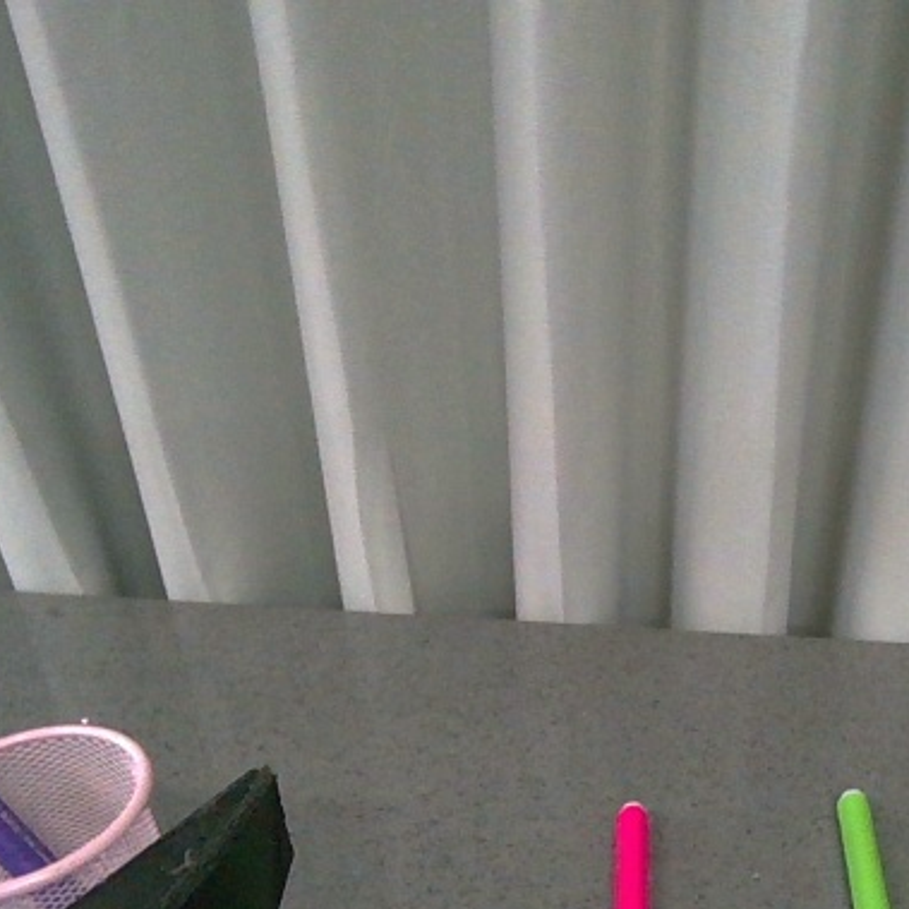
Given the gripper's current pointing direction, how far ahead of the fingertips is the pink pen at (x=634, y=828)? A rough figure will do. Estimated 26 cm.
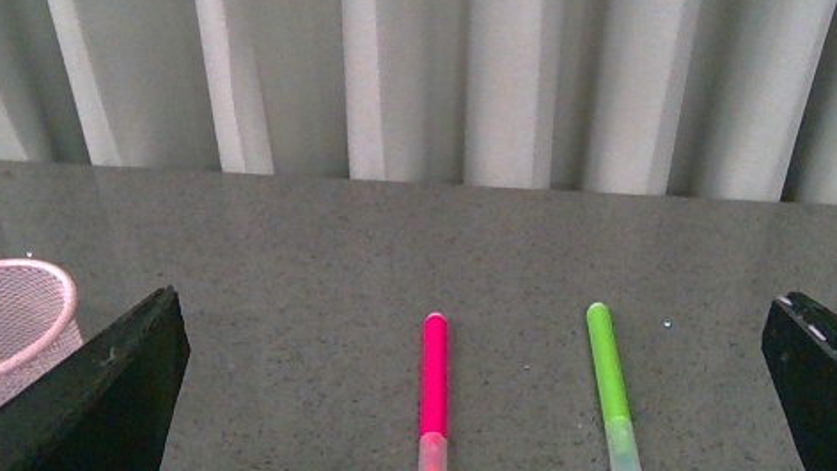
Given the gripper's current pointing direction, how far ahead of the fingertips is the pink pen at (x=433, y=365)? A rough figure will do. Estimated 23 cm.
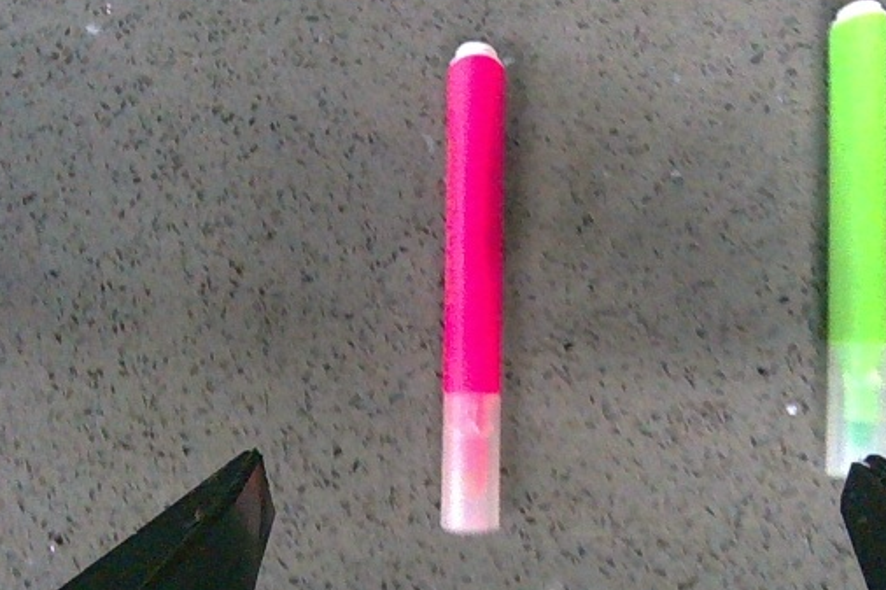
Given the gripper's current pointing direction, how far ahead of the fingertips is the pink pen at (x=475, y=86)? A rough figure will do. Estimated 11 cm.
